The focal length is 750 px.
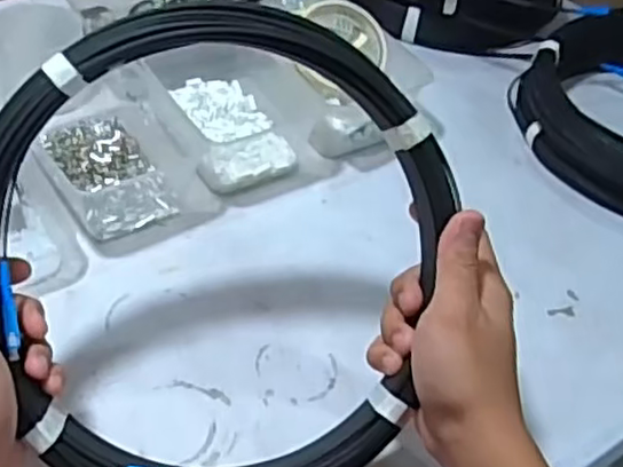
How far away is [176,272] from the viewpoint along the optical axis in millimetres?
596

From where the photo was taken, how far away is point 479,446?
1.273ft

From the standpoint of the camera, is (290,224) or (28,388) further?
(290,224)

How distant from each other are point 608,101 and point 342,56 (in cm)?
50.6

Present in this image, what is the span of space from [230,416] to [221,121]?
30.4 cm

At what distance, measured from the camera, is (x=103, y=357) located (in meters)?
0.53

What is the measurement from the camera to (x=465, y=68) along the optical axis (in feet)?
2.72

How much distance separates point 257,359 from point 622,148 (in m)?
0.36

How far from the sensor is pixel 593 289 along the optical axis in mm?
626

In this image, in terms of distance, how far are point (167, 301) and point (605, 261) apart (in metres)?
0.36

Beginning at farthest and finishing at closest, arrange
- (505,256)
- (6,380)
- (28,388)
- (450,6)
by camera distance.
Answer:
(450,6), (505,256), (28,388), (6,380)

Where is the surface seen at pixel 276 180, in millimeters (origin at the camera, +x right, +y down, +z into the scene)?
(-32, -48, 686)

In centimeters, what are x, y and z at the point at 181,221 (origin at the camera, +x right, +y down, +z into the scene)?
(-11.0, -1.0, 63.5)

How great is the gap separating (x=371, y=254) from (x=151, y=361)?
0.20m

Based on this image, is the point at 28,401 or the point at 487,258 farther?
the point at 487,258

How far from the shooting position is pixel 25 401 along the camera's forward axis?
399mm

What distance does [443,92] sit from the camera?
784mm

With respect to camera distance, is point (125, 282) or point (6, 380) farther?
point (125, 282)

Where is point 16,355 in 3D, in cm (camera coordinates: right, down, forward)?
(-15.9, 6.6, 39.7)

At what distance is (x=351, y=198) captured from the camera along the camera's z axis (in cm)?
67.7

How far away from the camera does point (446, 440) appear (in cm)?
39.8

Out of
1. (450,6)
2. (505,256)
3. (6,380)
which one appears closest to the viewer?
(6,380)

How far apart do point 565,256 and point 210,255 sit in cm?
29.7
